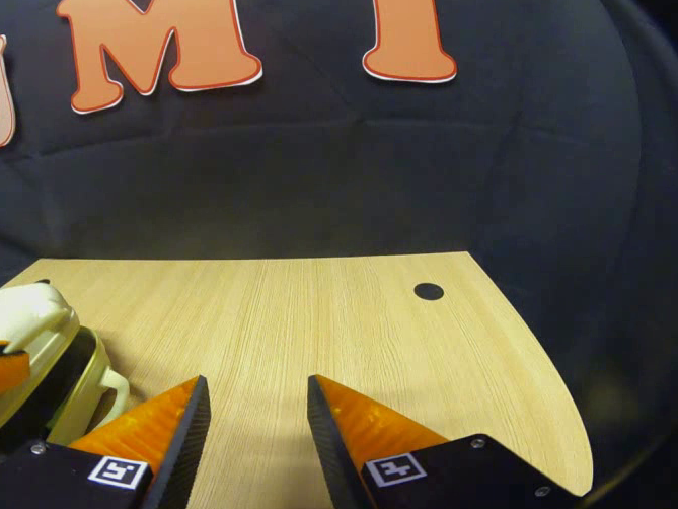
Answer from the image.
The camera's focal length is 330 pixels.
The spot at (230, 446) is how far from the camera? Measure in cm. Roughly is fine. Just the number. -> 28
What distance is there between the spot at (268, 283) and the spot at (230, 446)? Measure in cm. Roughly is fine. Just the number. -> 34
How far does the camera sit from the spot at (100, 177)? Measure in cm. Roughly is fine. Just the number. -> 48
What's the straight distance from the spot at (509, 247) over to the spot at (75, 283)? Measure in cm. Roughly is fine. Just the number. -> 94
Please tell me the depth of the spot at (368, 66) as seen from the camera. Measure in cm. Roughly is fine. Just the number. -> 41
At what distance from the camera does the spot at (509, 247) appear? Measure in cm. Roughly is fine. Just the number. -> 65
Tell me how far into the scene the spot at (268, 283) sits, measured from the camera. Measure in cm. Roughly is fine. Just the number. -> 57
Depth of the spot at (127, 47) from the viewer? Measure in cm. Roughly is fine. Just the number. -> 34
